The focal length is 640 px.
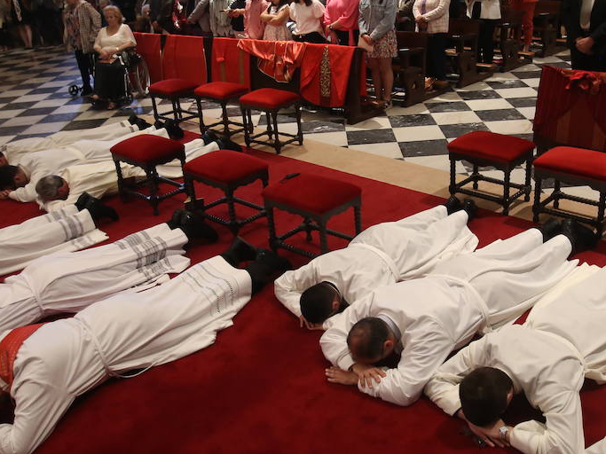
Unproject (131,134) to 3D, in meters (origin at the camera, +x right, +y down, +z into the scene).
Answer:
(-1.79, -0.98, 6.86)

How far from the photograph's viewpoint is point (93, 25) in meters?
9.02

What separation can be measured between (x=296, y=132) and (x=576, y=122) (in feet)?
10.2

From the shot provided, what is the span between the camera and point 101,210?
5.19 metres

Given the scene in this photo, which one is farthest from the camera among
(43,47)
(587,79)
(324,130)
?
(43,47)

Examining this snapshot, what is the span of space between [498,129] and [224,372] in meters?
4.48

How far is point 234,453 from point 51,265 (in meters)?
1.67

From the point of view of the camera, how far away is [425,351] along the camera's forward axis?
297cm

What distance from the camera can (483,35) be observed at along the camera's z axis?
9187 millimetres

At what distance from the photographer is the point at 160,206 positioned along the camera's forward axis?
5.56 m

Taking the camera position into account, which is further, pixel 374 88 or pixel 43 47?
pixel 43 47

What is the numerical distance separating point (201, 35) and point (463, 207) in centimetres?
674

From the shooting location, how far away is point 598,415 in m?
2.82

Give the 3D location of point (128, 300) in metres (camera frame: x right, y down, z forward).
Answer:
(-0.91, 0.38, 3.46)

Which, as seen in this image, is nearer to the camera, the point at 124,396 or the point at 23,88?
the point at 124,396

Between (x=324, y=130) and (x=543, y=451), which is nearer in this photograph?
(x=543, y=451)

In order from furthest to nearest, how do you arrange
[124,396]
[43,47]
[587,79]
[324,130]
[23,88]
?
1. [43,47]
2. [23,88]
3. [324,130]
4. [587,79]
5. [124,396]

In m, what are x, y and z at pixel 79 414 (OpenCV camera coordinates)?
(-1.07, 0.90, 3.21)

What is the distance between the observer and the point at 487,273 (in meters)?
3.38

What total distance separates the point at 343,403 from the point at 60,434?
1320 mm

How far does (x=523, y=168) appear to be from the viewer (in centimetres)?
569

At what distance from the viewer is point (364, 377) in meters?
3.05

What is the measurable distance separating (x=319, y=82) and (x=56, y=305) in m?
4.47
